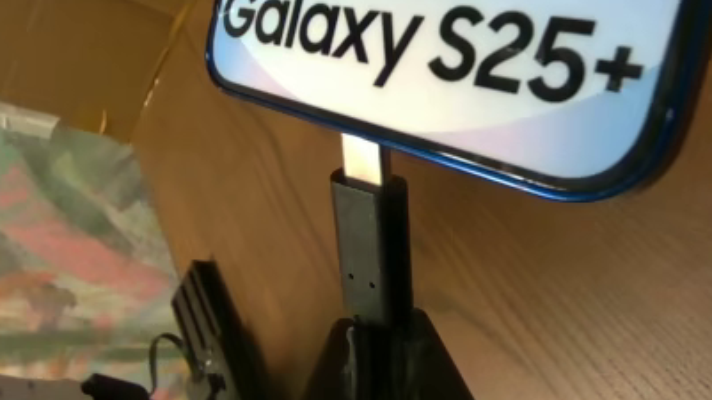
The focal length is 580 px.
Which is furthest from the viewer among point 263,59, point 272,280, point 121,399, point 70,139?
point 70,139

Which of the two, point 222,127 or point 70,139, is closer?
point 222,127

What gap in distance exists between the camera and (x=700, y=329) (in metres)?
0.268

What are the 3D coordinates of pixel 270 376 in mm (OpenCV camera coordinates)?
(-72, 149, 506)

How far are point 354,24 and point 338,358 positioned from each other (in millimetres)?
47

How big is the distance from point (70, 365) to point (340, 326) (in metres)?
1.153

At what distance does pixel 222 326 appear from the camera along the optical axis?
1.787 ft

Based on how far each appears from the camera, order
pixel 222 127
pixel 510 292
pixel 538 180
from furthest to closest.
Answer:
pixel 222 127, pixel 510 292, pixel 538 180

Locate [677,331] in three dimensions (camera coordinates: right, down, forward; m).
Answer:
(0.152, 0.062, 0.275)

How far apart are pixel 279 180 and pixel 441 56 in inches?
19.02

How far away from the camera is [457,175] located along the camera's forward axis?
1.277 feet

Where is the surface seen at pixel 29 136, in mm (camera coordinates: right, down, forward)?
(-473, -93, 830)

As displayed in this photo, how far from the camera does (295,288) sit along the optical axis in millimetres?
503

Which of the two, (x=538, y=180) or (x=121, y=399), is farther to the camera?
(x=121, y=399)

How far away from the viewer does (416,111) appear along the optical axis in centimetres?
7.7

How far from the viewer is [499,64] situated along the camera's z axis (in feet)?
0.229

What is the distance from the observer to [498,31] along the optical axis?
0.070 metres

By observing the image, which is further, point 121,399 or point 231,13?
point 121,399

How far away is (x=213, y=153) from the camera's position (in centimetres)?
66.1

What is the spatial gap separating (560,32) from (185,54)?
30.73 inches

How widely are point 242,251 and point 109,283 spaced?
1.852 ft

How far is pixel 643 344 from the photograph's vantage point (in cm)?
28.6

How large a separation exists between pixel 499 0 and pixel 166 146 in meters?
0.755
